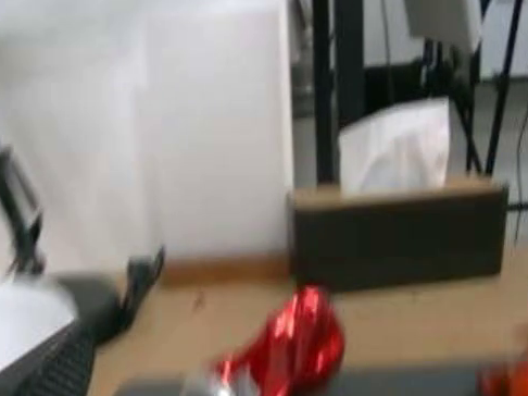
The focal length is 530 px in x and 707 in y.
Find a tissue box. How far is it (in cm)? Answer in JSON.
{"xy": [351, 242], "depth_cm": 56.4}
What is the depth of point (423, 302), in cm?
55.0
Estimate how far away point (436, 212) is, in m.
0.564
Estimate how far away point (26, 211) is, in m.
0.529
